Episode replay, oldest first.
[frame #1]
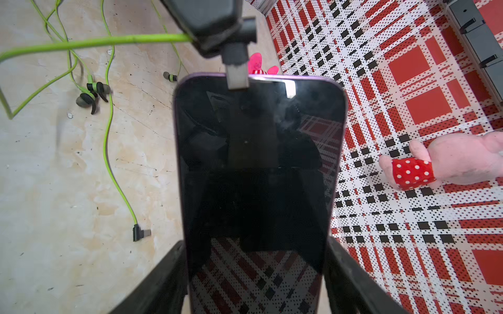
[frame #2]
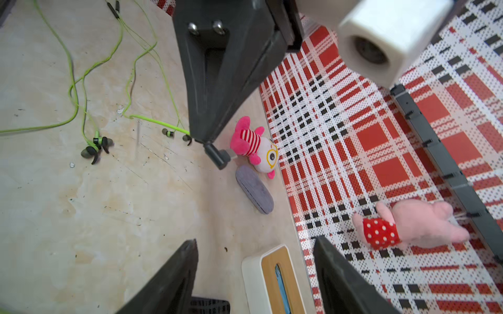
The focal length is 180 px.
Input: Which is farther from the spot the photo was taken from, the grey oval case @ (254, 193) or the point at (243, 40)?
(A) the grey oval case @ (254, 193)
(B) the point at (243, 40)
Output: (A) the grey oval case @ (254, 193)
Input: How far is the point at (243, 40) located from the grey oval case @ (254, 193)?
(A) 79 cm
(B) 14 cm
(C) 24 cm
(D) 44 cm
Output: (D) 44 cm
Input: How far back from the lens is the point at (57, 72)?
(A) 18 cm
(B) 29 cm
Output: (B) 29 cm
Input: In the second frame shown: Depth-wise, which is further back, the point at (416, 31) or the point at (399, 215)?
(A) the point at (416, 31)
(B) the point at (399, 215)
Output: (B) the point at (399, 215)
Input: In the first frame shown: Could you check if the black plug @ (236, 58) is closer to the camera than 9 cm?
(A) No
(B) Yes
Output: (B) Yes
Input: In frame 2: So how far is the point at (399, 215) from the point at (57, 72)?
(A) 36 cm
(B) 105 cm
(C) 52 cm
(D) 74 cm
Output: (D) 74 cm
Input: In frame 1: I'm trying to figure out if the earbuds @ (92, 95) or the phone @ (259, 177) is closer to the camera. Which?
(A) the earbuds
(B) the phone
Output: (B) the phone
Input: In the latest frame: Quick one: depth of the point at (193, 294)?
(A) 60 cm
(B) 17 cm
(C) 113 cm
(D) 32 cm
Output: (D) 32 cm
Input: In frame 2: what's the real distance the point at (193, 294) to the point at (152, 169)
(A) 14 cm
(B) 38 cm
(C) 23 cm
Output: (C) 23 cm
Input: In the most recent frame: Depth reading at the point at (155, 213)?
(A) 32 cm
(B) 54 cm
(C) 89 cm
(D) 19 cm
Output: (A) 32 cm
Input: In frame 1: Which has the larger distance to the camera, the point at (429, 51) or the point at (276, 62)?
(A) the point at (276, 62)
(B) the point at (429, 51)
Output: (A) the point at (276, 62)
